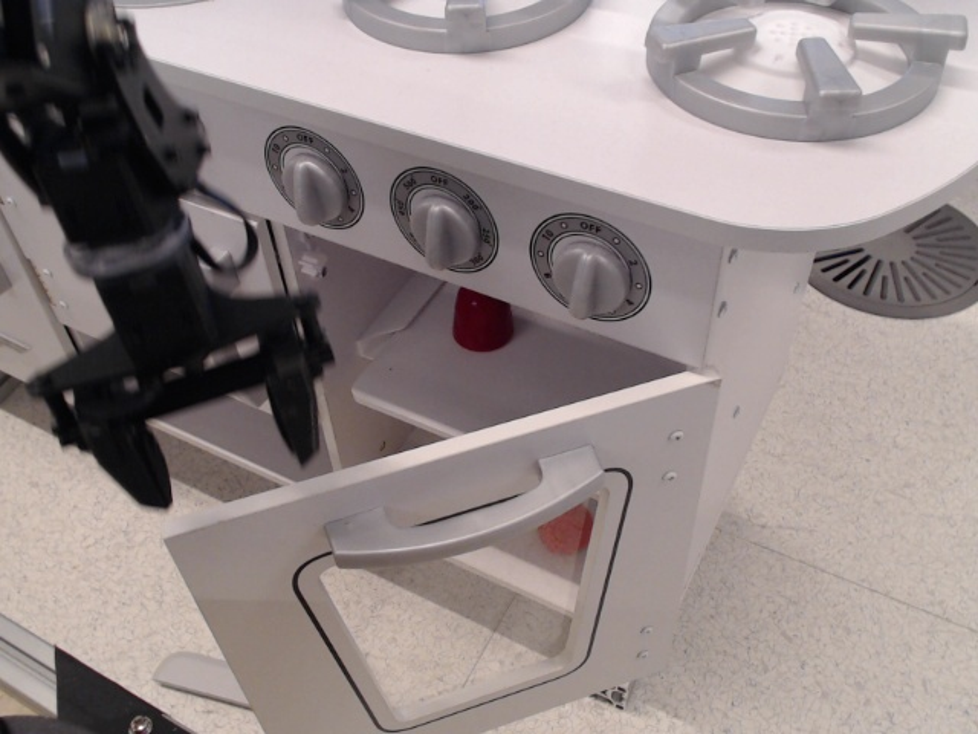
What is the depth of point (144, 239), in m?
0.29
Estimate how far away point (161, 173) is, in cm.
28.1
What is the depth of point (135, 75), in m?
0.27
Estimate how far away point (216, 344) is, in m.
0.33
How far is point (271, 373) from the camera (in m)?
0.34
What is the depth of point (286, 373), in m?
0.34
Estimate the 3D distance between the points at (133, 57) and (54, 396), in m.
0.12
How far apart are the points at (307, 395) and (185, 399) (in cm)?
4.4
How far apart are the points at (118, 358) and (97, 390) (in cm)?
1.6
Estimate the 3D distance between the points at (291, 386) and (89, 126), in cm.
11.0
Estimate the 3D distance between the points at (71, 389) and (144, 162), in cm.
8.7
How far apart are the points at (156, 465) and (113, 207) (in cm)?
11.8
